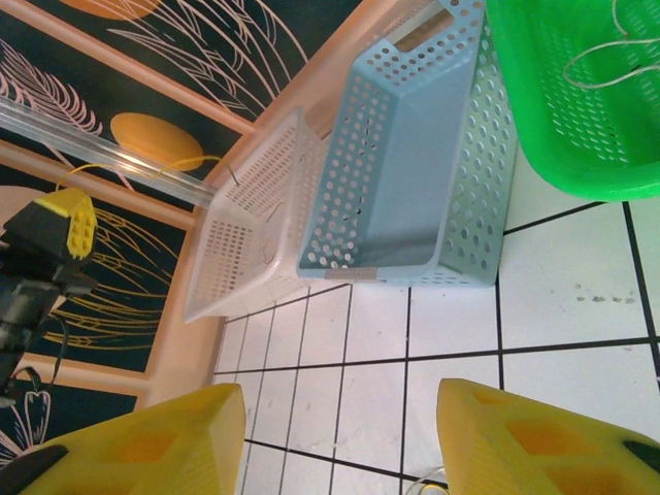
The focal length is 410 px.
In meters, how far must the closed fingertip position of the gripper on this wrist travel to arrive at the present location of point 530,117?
0.222

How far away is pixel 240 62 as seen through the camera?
59.3 centimetres

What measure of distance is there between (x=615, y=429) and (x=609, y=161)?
0.241m

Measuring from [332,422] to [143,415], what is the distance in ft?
1.343

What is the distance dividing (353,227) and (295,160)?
0.369ft

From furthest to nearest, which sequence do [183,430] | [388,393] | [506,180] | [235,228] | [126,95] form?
[235,228] → [126,95] → [388,393] → [506,180] → [183,430]

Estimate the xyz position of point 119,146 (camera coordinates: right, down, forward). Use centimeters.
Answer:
(-42.8, -21.3, 82.2)

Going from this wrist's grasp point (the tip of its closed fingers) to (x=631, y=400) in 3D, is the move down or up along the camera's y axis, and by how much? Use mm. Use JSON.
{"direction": "down", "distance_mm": 53}

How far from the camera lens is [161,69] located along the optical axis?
62.2 centimetres

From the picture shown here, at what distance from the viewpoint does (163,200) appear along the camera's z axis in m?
0.885

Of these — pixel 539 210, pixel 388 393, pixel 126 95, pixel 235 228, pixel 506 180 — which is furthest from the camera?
pixel 235 228

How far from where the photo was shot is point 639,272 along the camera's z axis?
0.254 metres

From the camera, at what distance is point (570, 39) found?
12.16 inches

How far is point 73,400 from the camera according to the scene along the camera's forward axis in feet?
2.309

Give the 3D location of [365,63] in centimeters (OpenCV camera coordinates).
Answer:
(4.5, -23.6, 50.9)

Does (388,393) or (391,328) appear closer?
(388,393)

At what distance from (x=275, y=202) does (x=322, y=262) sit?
30.8 cm

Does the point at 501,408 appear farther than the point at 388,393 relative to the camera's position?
No

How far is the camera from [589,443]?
6.2 centimetres

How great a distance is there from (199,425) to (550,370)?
0.911 ft

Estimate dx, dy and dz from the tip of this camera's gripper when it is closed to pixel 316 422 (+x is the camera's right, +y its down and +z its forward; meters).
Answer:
(-0.018, 0.164, 0.381)

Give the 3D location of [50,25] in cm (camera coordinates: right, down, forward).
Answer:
(-39.7, -32.2, 57.3)

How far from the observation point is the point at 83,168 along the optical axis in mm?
805

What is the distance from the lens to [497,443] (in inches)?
2.47

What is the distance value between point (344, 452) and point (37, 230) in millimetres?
360

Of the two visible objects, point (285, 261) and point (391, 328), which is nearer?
point (391, 328)

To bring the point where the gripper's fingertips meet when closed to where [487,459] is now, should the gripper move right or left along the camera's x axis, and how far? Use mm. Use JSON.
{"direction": "right", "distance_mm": 23}
